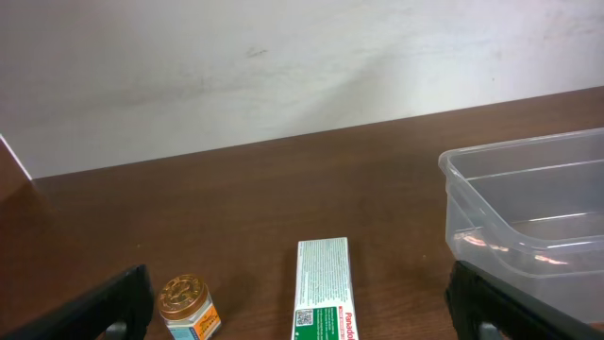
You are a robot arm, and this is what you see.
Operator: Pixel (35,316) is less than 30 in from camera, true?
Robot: yep
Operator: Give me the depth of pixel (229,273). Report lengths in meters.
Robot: 0.331 m
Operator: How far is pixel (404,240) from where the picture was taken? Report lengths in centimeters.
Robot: 33.7 cm
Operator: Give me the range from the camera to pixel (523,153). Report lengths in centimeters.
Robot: 29.0 cm
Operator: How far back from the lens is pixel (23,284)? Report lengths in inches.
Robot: 14.4 in
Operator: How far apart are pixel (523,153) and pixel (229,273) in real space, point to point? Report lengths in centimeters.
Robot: 32.0 cm
